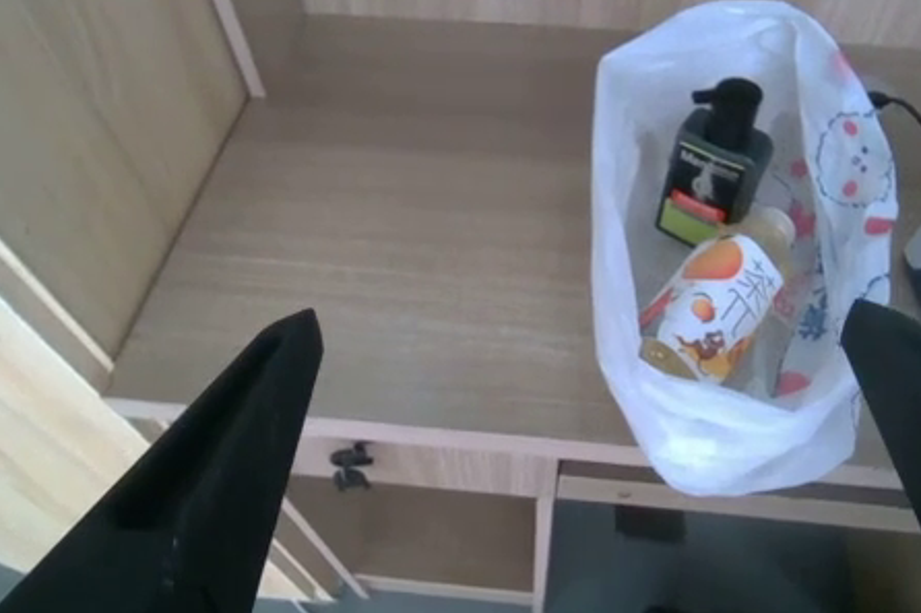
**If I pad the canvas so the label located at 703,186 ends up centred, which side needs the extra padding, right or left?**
right

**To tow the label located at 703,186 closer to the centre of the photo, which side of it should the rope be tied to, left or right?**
left

